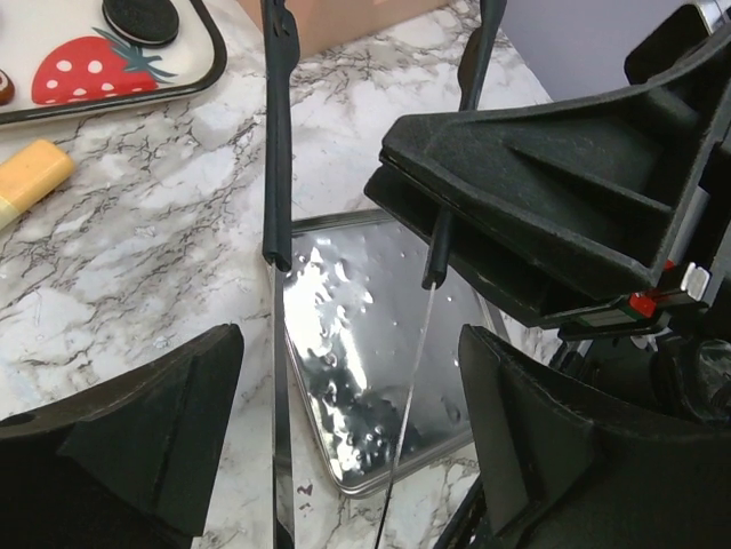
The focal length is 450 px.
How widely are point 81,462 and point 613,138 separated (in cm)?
15.5

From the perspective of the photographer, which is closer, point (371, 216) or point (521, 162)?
point (521, 162)

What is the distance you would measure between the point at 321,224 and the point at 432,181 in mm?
208

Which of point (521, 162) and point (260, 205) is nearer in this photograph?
point (521, 162)

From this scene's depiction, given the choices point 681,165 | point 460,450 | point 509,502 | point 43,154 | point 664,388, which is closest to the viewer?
point 509,502

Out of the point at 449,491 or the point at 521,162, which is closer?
the point at 521,162

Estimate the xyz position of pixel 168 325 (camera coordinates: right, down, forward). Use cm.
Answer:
(-11.7, 2.6, 25.9)

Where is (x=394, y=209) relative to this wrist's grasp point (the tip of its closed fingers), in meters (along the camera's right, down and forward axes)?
(0.016, -0.044, 0.009)

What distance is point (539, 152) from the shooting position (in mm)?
132

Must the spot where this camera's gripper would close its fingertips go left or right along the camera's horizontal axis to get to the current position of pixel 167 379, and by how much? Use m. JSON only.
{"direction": "left", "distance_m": 0.037}

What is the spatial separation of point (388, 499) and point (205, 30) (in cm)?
35.1

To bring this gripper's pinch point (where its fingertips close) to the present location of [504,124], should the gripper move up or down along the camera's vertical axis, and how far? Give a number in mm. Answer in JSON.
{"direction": "up", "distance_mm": 65}

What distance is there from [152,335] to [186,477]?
169 mm

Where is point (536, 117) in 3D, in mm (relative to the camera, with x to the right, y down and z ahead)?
(50, -48, 133)

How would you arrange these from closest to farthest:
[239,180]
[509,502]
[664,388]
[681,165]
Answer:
[509,502] < [681,165] < [239,180] < [664,388]

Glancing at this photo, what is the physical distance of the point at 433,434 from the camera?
32.1 cm

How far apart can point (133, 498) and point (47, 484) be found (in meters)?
0.03

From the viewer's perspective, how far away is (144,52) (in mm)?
301

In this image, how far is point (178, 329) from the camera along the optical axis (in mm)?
261

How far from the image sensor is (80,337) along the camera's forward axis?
236mm

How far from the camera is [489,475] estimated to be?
0.12 metres

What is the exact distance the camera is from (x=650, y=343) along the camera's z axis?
38.9cm

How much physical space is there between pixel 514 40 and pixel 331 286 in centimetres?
44.8

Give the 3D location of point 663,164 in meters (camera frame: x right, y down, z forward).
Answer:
(0.089, -0.035, 0.134)

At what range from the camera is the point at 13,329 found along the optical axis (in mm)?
223

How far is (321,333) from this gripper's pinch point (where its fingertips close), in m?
0.16

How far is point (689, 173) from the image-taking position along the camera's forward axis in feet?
0.40
